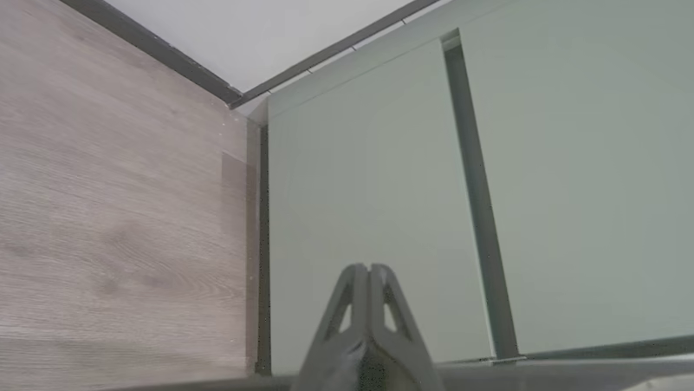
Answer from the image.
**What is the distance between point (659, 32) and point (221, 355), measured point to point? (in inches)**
Approximately 31.9 inches.

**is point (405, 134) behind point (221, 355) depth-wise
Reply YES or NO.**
NO

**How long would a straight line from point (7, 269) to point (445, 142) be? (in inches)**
23.0 inches

